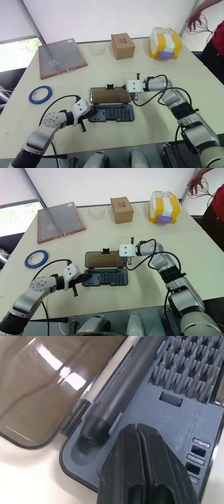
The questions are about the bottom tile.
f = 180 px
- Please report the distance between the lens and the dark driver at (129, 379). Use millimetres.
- Depth: 111 millimetres.
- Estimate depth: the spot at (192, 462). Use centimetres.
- I'd estimate 9.3 centimetres.
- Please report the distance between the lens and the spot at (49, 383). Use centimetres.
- It's about 13.7 centimetres away.
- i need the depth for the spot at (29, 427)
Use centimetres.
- Close to 12.4 centimetres.
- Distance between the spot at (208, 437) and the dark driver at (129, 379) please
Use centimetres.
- They're about 5.7 centimetres apart.
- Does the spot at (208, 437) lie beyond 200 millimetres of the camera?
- no
